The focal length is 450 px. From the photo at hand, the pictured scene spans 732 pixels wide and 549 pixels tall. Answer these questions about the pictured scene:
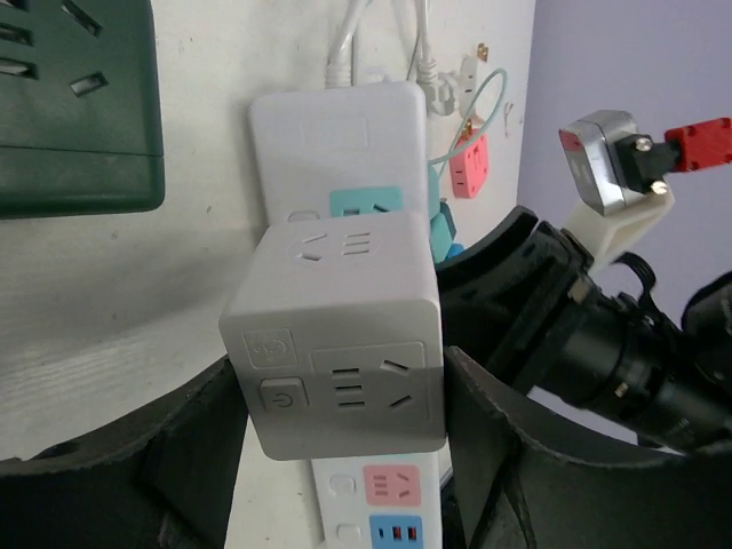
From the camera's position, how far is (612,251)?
7.59 inches

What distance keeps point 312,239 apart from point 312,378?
0.156ft

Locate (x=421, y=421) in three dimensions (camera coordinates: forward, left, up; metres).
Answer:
(0.127, -0.014, -0.041)

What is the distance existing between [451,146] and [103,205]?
1.177ft

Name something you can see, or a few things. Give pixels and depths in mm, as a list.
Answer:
- dark green block (69,103): 97 mm
- plug (337,332): 113 mm

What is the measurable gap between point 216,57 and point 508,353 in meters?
0.182

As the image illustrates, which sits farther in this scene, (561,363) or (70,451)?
(561,363)

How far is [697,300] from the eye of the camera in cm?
21.3

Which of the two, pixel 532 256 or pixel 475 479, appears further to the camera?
pixel 532 256

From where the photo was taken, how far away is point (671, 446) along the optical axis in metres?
0.222

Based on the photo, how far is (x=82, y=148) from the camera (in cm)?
10.0

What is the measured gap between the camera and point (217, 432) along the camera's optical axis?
4.22 inches

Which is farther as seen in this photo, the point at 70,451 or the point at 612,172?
the point at 612,172

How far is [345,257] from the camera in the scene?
13.2cm

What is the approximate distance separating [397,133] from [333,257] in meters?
0.085

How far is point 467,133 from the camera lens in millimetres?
437

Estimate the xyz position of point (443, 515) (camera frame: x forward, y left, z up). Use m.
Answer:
(0.485, -0.076, -0.260)

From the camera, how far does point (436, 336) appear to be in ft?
0.374
